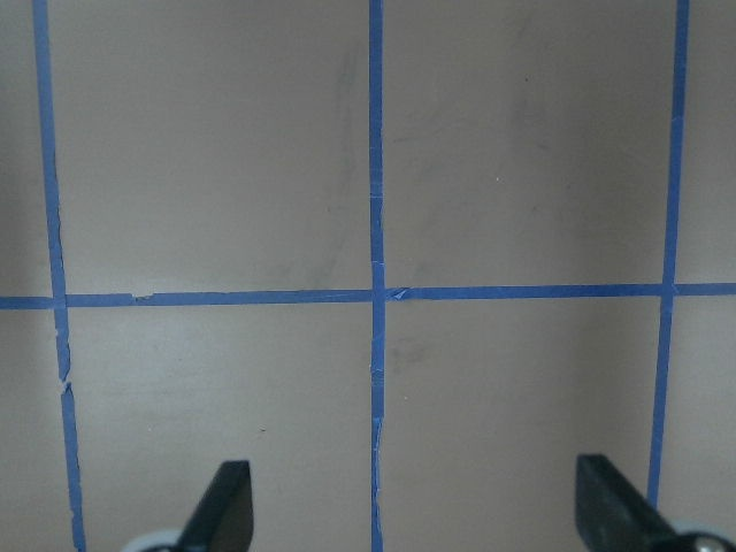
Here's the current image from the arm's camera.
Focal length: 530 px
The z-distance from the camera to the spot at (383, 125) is 40.3 centimeters.
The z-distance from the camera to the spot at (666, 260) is 43.1 centimeters.
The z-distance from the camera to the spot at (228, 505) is 12.3 centimeters.
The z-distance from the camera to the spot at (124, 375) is 41.7 centimeters.
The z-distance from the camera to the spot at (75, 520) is 42.9 centimeters.
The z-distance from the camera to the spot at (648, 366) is 44.3 centimeters.
